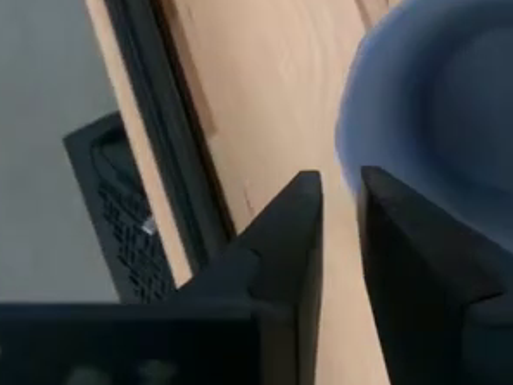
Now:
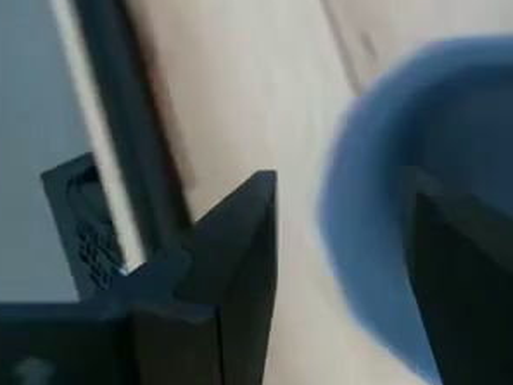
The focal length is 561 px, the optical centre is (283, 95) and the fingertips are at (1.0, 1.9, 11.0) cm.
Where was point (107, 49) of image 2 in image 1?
[130, 9]
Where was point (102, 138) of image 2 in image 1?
[128, 104]
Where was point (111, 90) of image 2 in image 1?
[134, 51]
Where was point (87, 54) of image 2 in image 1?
[110, 15]
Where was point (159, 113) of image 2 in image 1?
[179, 64]
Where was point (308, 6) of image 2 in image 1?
out of view
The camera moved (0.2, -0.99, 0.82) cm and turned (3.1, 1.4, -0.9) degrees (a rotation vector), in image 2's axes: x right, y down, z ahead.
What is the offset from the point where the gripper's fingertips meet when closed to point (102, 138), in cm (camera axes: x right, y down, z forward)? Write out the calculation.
In image 1: (128, 104)
Lens distortion: too large to triangulate
Depth ≈ 28.0 cm
Right of the camera = (x - centre x) · depth / focal length = (102 - 283) · 28.0 / 561 = -9.0 cm
Down from the camera = (y - centre y) · depth / focal length = (138 - 95) · 28.0 / 561 = 2.1 cm
Offset = (right, down, depth) - fingertips = (-9.0, 2.1, 28.0) - (1.0, 1.9, 11.0) = (-10.0, 0.2, 17.0) cm
Between the fingers? no
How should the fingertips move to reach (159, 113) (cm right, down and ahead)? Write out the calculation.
In image 1: (179, 64)
Lens distortion: small
Corrected for the turn = (179, 64) rotated by (-3.1, -1.4, 0.9) degrees = (165, 93)
Disparity in y = 93 - 113 = -20 px
Pixels from centre = 93 - 95 = -2 px
Depth = (focal length · move down - pixels from centre · move ahead) / disparity = (561 · (-0.99) - (-2) · 0.82) / (-20) = (-555.39 - (-1.64)) / (-20) = -553.75 / (-20) = 27.7 cm
Right of the camera = (x - centre x) · depth / focal length = (159 - 283) · 27.7 / 561 = -6.1 cm
Down from the camera = (y - centre y) · depth / focal length = (113 - 95) · 27.7 / 561 = 0.9 cm
Offset = (right, down, depth) - fingertips = (-6.1, 0.9, 27.7) - (1.0, 1.9, 11.0) = (-7.1, -1.0, 16.7) cm
Between the fingers? no
